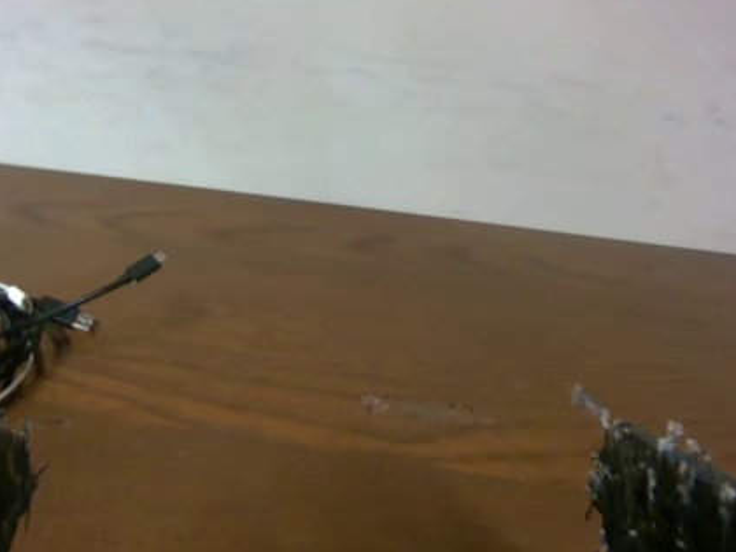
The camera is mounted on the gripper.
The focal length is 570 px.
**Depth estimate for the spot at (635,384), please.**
41.9 cm.

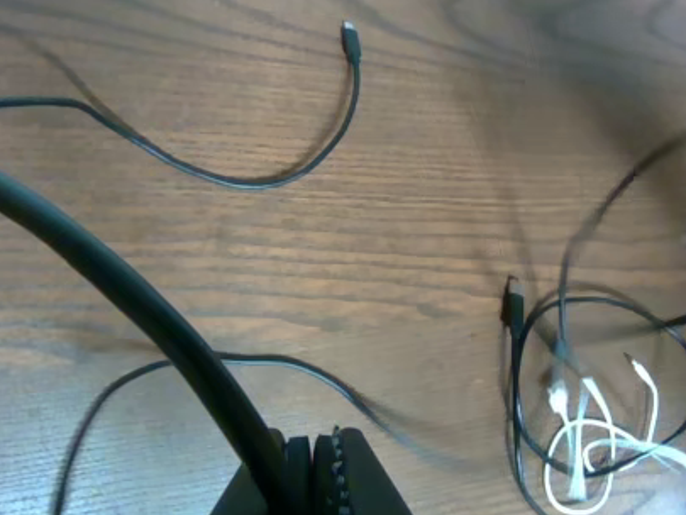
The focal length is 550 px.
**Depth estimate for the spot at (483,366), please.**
44.3 cm.

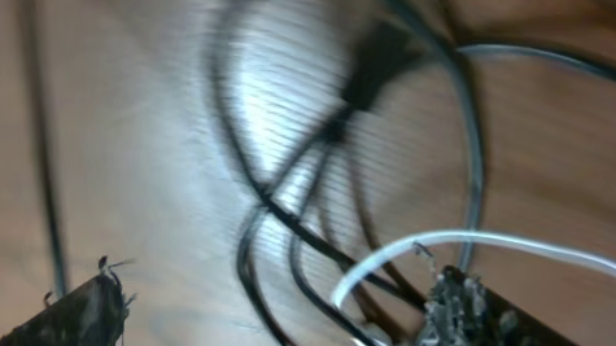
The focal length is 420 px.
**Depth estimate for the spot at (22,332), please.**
6.5 cm.

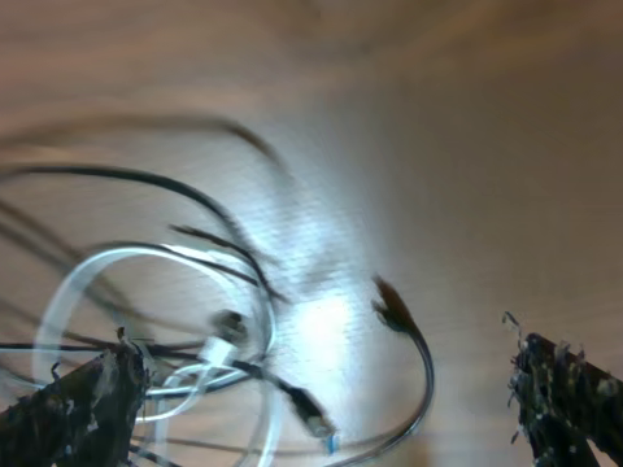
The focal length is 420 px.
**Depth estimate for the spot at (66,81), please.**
18.5 cm.

